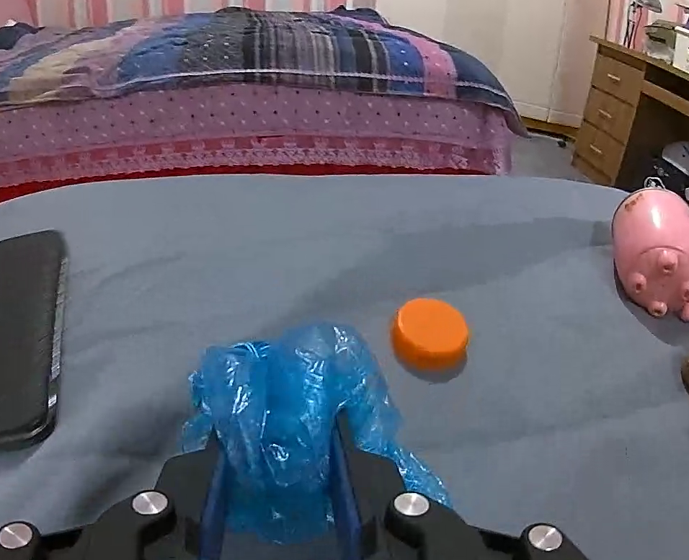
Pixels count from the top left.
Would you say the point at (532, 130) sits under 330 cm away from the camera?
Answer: yes
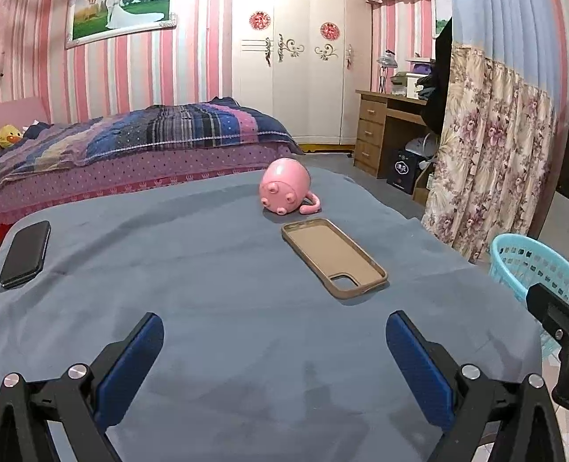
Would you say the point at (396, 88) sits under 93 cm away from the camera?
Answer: no
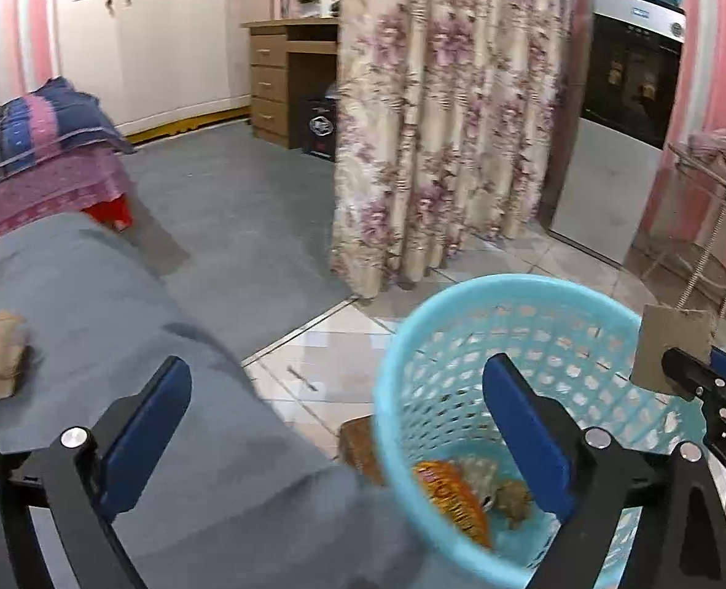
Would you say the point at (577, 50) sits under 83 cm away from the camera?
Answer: no
